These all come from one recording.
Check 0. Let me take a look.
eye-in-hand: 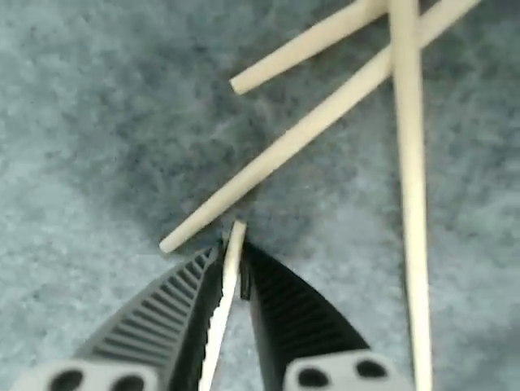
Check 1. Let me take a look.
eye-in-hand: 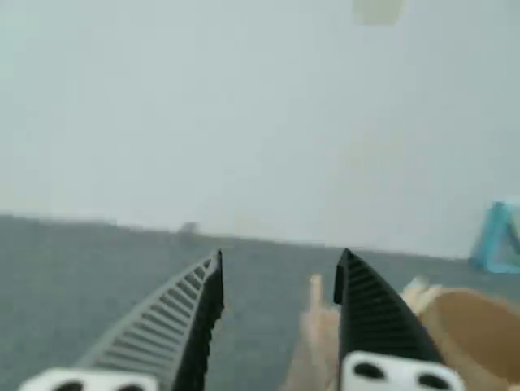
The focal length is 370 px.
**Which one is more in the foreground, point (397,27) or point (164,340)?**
Point (164,340).

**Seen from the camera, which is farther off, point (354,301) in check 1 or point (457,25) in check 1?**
Point (457,25) in check 1.

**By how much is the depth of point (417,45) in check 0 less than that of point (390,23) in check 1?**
11.4 inches.

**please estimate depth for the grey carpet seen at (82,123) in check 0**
4.6 inches.

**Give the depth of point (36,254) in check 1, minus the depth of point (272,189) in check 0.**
9.3 inches.

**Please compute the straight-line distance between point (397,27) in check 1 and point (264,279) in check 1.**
12.1 inches.

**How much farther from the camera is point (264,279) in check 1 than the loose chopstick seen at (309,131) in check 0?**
11.9 inches.

